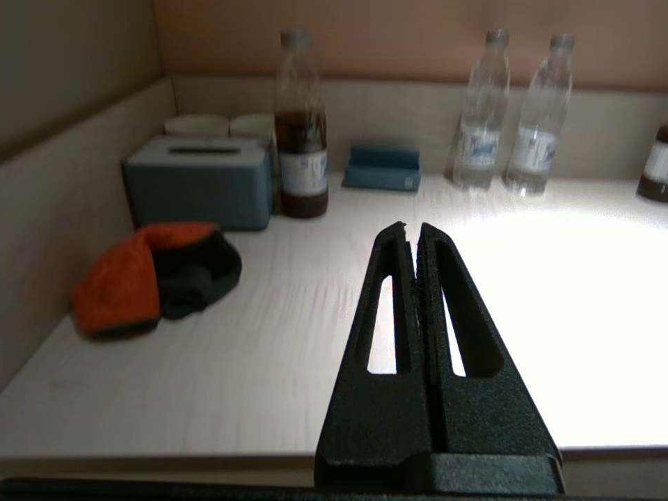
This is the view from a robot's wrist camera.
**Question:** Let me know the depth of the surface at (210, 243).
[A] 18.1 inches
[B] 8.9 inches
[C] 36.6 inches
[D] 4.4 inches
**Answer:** A

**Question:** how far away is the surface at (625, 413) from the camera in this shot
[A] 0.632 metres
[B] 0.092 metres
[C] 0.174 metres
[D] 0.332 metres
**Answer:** D

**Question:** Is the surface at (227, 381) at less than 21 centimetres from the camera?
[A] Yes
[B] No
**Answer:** B

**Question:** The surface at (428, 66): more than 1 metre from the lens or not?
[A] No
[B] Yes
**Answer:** A

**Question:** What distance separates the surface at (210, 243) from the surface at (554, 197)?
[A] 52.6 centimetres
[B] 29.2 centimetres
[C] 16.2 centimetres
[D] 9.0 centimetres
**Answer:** A

